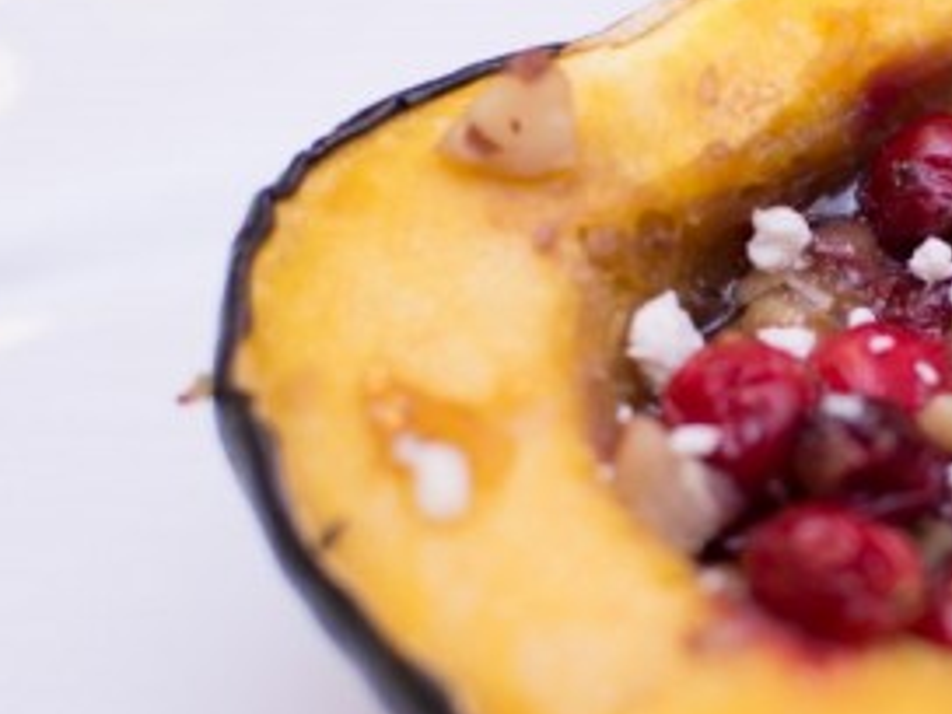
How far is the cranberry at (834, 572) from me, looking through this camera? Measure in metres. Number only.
0.306
